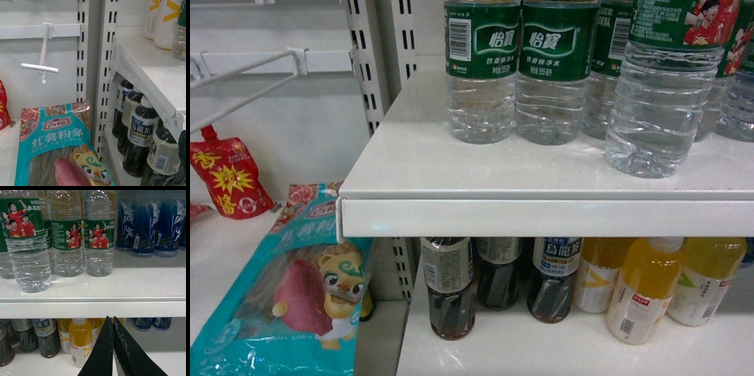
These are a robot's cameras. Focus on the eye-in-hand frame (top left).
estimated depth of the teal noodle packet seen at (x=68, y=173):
42 centimetres
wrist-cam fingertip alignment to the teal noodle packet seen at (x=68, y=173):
left 1 centimetre, down 27 centimetres
